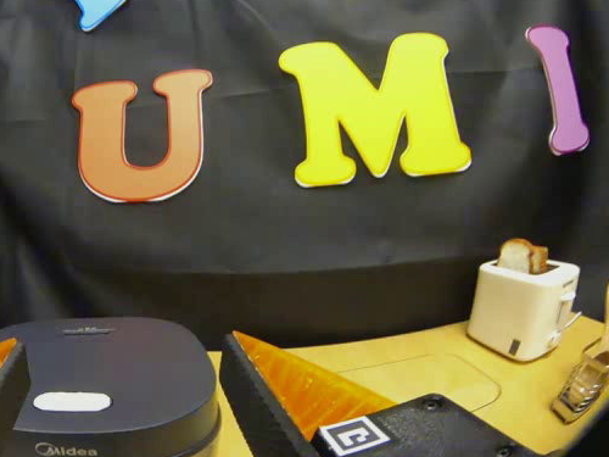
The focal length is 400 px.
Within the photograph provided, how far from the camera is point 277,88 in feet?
2.222

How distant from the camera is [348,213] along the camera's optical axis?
2.270 feet

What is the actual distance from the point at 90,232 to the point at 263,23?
585 mm

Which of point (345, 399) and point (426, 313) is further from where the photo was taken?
point (426, 313)

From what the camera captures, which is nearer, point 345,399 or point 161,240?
point 345,399

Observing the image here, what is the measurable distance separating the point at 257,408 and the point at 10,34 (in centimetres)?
108.7

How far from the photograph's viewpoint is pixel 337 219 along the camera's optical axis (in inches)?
27.28

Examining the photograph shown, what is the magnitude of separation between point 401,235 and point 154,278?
46.5cm

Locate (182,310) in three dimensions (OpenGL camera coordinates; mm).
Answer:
(-223, -181, -702)

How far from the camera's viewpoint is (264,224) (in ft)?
2.270

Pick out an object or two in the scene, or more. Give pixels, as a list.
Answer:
- white toaster (523,305)
- dark rice cooker (96,421)
- chopstick holder (586,384)

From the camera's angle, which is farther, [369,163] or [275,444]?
[369,163]

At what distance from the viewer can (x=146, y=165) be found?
0.678m

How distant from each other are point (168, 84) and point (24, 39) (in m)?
0.457

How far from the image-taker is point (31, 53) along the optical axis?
2.185 feet

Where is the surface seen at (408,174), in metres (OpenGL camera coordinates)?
(0.194, 0.098, -0.679)

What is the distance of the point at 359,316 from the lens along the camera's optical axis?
29.04 inches

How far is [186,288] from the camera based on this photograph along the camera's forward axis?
690 millimetres
